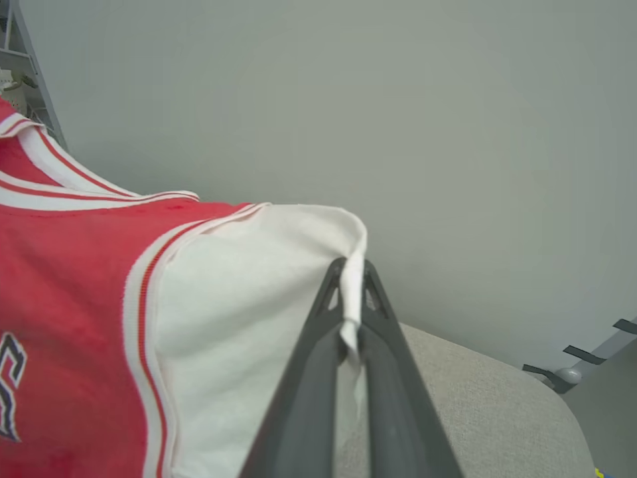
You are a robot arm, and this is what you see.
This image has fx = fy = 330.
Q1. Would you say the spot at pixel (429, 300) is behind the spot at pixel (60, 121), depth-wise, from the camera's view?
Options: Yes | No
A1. No

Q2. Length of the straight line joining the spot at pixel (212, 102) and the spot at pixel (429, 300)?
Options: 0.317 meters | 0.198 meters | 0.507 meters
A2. 0.507 meters

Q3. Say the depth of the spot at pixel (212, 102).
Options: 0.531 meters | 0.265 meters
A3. 0.531 meters

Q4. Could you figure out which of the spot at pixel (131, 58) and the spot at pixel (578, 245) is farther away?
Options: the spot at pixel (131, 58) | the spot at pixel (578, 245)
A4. the spot at pixel (131, 58)

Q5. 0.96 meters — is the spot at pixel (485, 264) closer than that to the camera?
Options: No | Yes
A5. Yes

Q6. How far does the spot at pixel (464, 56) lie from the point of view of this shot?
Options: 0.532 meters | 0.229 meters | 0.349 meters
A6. 0.349 meters

